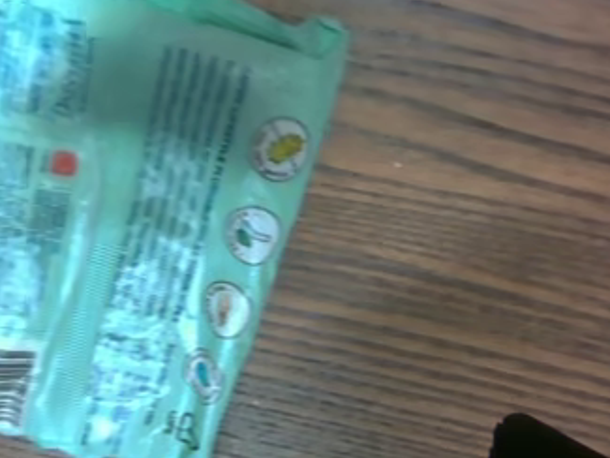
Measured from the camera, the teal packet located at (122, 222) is 5.4 inches away.
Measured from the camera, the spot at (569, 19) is 5.8 inches away.
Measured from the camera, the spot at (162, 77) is 5.2 inches away.
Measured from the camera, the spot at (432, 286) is 6.3 inches away.
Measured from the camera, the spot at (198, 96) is 5.3 inches away.
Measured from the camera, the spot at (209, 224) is 5.6 inches away.
